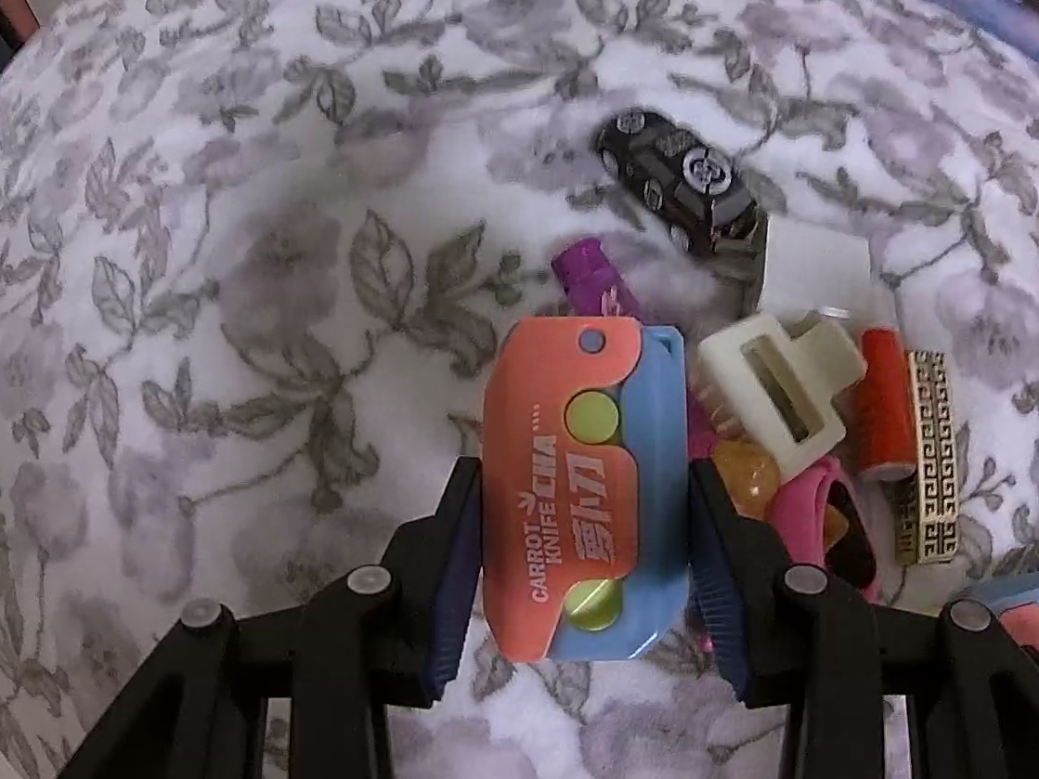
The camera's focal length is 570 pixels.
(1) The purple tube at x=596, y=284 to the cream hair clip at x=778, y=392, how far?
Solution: 7.3cm
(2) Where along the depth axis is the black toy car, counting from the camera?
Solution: 20.2cm
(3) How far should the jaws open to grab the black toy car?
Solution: 3.5cm
